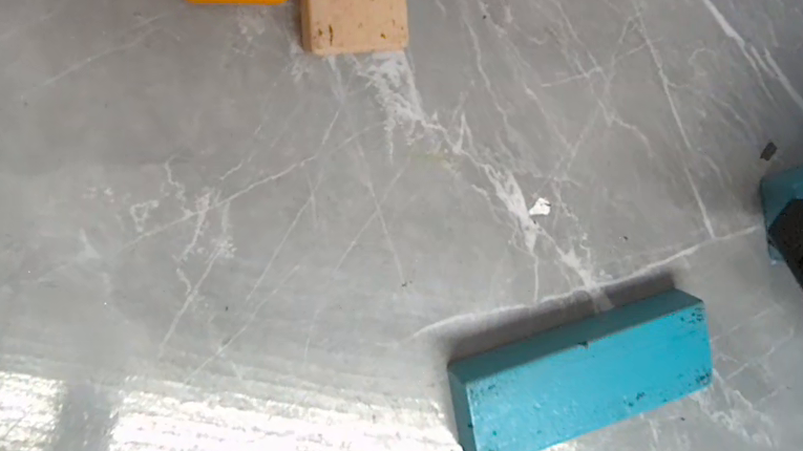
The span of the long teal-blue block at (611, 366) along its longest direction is 4 inches.
